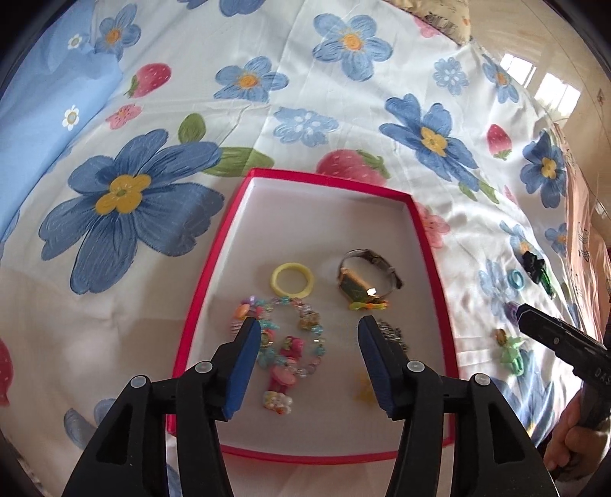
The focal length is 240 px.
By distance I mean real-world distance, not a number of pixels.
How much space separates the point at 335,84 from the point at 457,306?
1.536ft

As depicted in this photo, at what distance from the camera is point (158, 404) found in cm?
6.2

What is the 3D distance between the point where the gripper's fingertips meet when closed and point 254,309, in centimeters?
6.9

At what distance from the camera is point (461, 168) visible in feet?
1.453

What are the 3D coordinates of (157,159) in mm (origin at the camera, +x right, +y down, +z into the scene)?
(-220, -148, 264)

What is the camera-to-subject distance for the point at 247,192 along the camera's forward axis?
0.268 metres

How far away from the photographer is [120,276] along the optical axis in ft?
0.572

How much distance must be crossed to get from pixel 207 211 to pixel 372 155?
0.915ft

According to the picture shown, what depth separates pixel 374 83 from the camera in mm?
392

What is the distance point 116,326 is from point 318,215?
9.65 inches

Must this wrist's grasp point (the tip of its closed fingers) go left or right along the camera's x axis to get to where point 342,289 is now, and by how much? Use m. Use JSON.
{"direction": "right", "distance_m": 0.031}

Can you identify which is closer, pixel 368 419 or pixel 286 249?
pixel 368 419

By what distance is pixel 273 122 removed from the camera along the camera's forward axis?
35.0 cm

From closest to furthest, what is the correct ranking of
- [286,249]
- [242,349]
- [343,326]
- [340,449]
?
[242,349] < [340,449] < [343,326] < [286,249]

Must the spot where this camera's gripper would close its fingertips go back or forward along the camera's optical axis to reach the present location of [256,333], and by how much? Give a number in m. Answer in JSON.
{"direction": "back", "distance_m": 0.019}

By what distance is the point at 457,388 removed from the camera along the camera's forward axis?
60mm

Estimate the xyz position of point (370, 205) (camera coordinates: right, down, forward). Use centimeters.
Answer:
(8.0, -7.4, 29.4)

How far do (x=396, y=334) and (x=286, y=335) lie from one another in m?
0.099

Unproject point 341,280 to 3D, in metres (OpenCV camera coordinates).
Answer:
(0.029, 0.017, 0.212)

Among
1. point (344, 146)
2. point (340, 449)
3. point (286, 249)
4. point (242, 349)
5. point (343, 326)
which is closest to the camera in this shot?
point (242, 349)

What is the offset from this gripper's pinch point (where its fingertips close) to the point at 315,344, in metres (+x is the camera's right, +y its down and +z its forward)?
(0.005, 0.032, 0.051)

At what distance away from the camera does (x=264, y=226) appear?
0.251 metres

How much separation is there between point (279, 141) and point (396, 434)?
41.5 centimetres

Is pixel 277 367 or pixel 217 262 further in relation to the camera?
pixel 217 262

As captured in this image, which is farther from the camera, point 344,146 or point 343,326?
point 344,146

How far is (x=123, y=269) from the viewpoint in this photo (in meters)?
0.179

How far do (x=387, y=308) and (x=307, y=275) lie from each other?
82 mm
